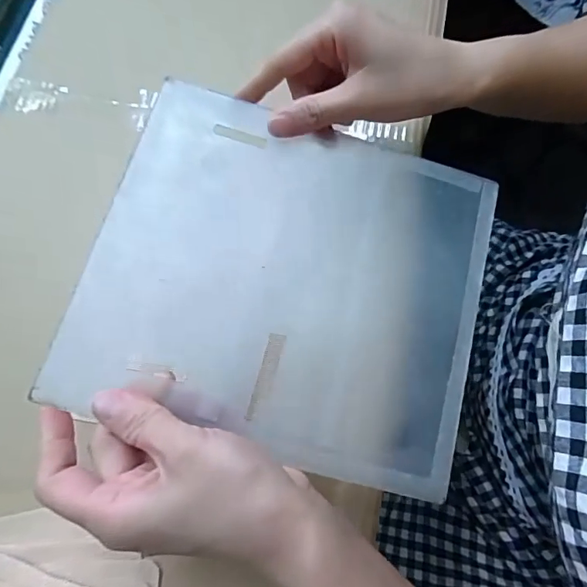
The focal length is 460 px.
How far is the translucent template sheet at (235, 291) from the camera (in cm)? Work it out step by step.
Endpoints: (90, 250), (471, 344)
True size ≈ 22.3 cm
Size in pixels = √((471 - 90)² + (344 - 250)²) = 392 px
Depth = focal length · true size / size in pixels = 460 · 22.3 / 392 = 26.2 cm
